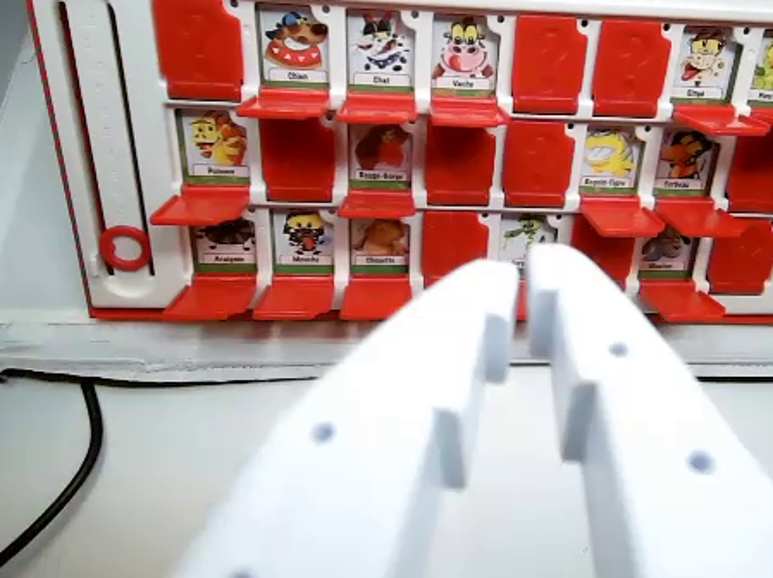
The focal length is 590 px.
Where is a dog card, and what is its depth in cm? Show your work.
Location: (291, 38)
Opposite edges: (292, 7), (292, 86)
Apparent size = 86 - 7 = 79 px
True size ≈ 2.9 cm
Distance from the camera = focal length * true size / apparent size = 590 * 2.9 / 79 = 21.7 cm
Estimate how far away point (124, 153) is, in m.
0.229
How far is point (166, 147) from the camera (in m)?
0.229
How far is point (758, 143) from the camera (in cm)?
24.6
